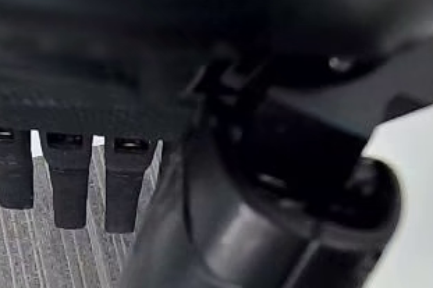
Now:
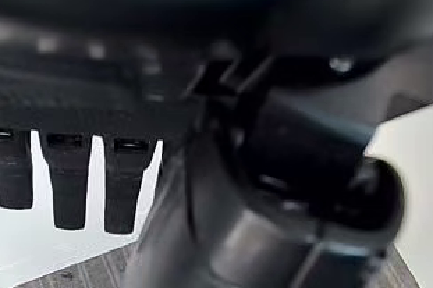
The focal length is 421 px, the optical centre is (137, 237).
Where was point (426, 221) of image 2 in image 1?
hidden
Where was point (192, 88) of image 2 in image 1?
on the gripper
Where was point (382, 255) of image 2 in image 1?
on the gripper
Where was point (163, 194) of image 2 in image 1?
on the gripper
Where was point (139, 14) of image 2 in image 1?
on the gripper
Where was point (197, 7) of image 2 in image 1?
on the gripper
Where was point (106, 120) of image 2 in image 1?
on the gripper
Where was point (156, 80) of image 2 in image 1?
on the gripper
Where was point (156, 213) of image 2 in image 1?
on the gripper
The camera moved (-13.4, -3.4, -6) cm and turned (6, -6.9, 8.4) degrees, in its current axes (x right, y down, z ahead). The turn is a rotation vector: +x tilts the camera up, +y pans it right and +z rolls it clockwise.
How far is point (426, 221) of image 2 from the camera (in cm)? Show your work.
Match in image 1: hidden, so can't triangulate
Depth ≈ 64.5 cm
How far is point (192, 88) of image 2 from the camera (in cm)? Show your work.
Match in image 1: it moves with the camera, so can't triangulate
Depth ≈ 5.9 cm
